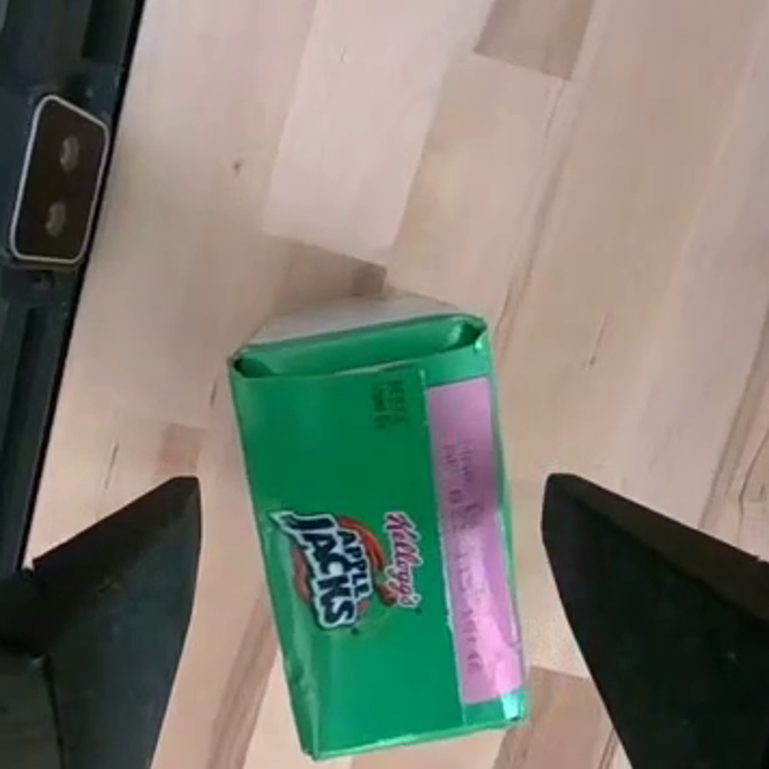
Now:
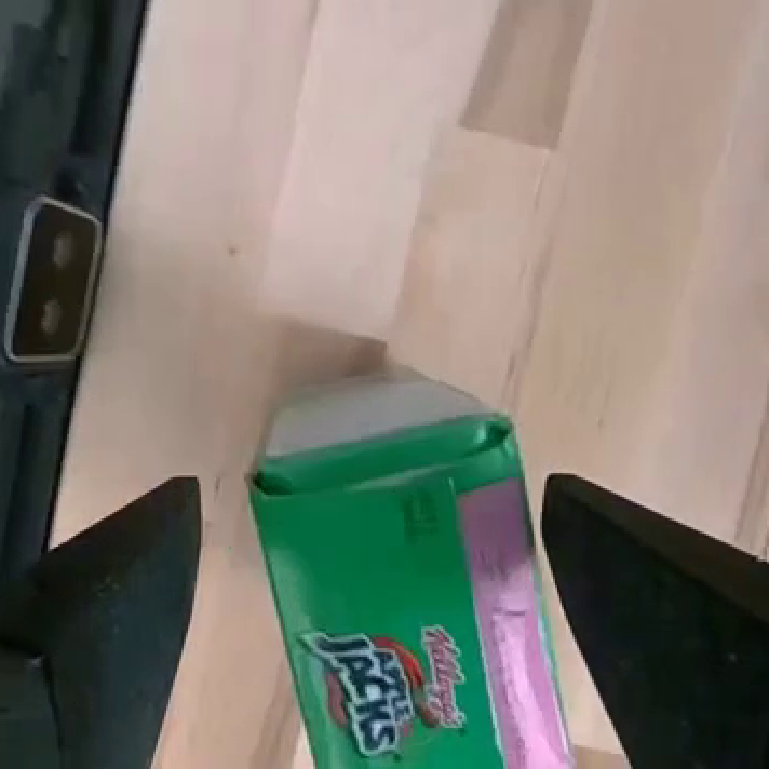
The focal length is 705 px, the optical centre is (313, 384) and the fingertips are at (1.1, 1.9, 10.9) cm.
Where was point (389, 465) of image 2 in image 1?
[365, 357]
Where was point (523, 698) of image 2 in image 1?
[477, 584]
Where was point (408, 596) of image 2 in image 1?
[373, 480]
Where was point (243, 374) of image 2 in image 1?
[244, 292]
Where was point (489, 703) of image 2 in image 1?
[444, 586]
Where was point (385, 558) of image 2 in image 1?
[354, 443]
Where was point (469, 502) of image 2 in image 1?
[439, 396]
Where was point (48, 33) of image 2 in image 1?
out of view
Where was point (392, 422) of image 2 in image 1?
[372, 320]
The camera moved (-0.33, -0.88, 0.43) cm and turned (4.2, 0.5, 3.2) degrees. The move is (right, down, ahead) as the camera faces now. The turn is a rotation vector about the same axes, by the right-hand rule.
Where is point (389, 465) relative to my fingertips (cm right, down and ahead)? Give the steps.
Same point in image 1: (365, 357)
Lens distortion: small
Corrected for the turn = (365, 357) rotated by (-4.2, -0.5, -3.2) degrees = (359, 406)
Shift in y = 406 - 465 = -59 px
Pixels from centre = 406 - 384 = 22 px
Depth = (focal length * move down - pixels from centre * move ahead) / shift = (705 * (-0.88) - 22 * 0.43) / (-59) = (-620.4 - 9.46) / (-59) = -629.86 / (-59) = 10.7 cm
Right of the camera = (x - centre x) * depth / focal length = (389 - 313) * 10.7 / 705 = 1.2 cm
Down from the camera = (y - centre y) * depth / focal length = (465 - 384) * 10.7 / 705 = 1.2 cm
Offset = (right, down, depth) - fingertips = (1.2, 1.2, 10.7) - (1.1, 1.9, 10.9) = (0.1, -0.7, -0.2) cm
Between the fingers? yes
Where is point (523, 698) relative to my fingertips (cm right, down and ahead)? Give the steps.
Same point in image 1: (477, 584)
Lens distortion: small
Corrected for the turn = (477, 584) rotated by (-4.2, -0.5, -3.2) degrees = (487, 631)
Shift in y = 631 - 698 = -67 px
Pixels from centre = 631 - 384 = 247 px
Depth = (focal length * move down - pixels from centre * move ahead) / shift = (705 * (-0.88) - 247 * 0.43) / (-67) = (-620.4 - 106.21) / (-67) = -726.61 / (-67) = 10.8 cm
Right of the camera = (x - centre x) * depth / focal length = (523 - 313) * 10.8 / 705 = 3.2 cm
Down from the camera = (y - centre y) * depth / focal length = (698 - 384) * 10.8 / 705 = 4.8 cm
Offset = (right, down, depth) - fingertips = (3.2, 4.8, 10.8) - (1.1, 1.9, 10.9) = (2.1, 2.9, -0.1) cm
Between the fingers? no
